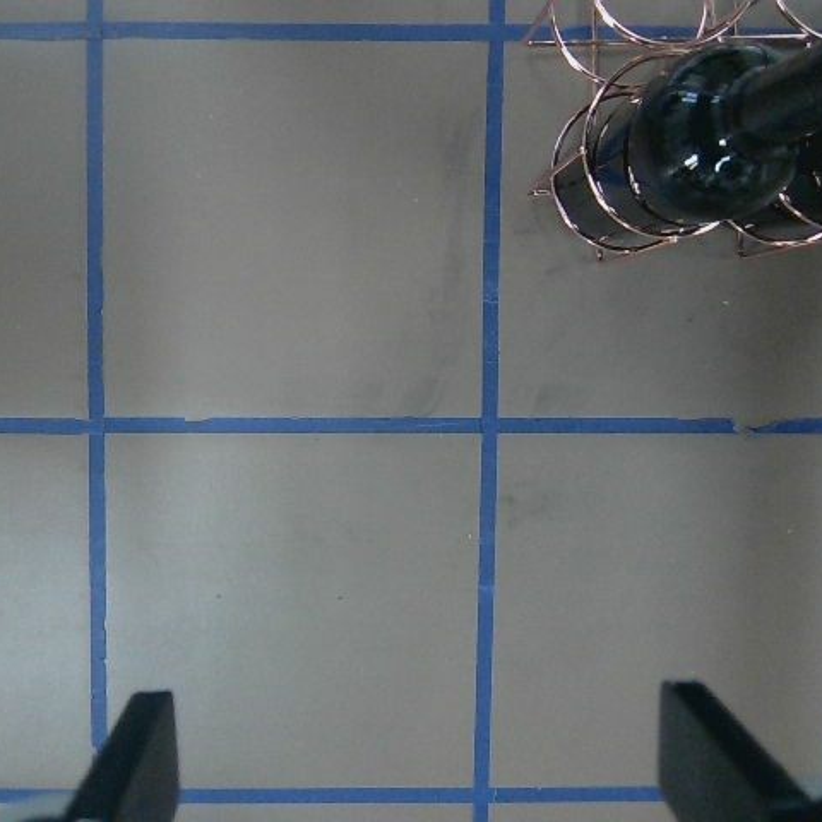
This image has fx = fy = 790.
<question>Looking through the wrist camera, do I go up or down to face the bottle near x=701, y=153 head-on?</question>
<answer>up</answer>
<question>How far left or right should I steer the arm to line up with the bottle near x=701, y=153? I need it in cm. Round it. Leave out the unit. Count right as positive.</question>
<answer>+13</answer>
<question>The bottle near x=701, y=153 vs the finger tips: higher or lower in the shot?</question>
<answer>higher</answer>
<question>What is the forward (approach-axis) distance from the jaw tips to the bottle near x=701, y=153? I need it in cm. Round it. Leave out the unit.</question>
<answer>17</answer>
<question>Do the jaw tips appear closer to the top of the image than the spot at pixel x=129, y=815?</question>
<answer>yes</answer>
